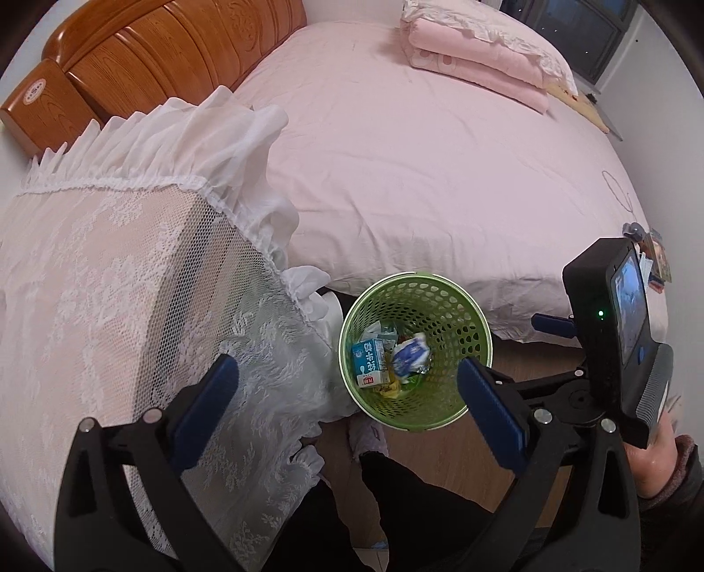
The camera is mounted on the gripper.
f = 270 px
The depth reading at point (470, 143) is 0.62 meters.
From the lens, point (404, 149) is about 0.59 meters away.
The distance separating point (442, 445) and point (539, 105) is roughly 1.46 meters.
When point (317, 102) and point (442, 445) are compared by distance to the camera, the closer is point (317, 102).
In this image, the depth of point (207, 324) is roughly 0.18 meters.
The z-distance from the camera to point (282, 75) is 0.71 meters.
